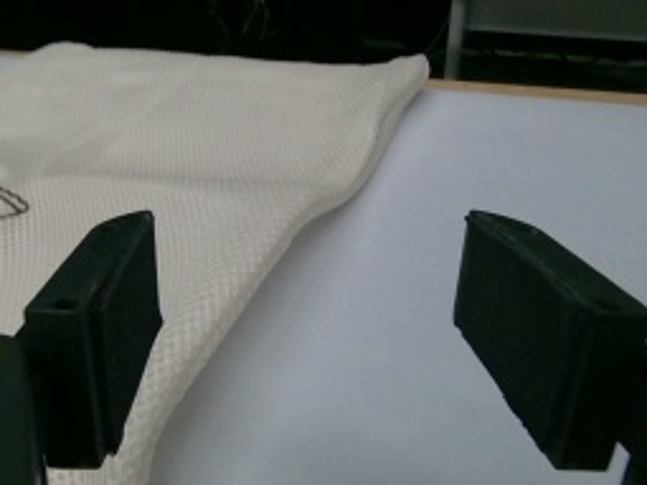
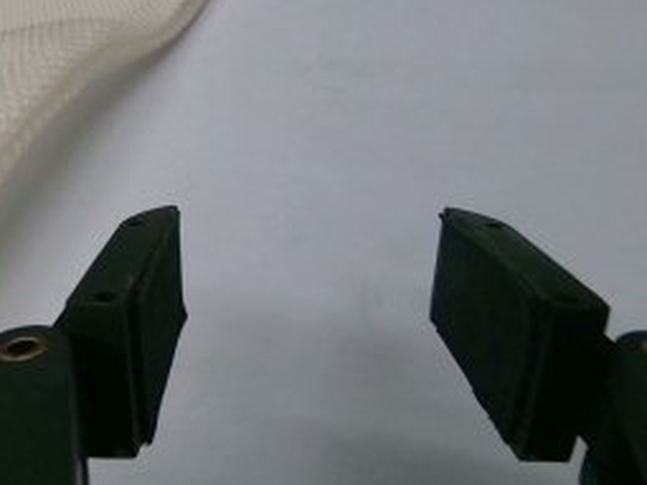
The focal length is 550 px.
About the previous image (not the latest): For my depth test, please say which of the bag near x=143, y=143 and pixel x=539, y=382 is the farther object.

the bag near x=143, y=143

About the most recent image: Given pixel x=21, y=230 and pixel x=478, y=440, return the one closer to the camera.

pixel x=478, y=440

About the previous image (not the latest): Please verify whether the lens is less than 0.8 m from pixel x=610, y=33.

no

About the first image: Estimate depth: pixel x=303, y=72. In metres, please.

about 0.437 m

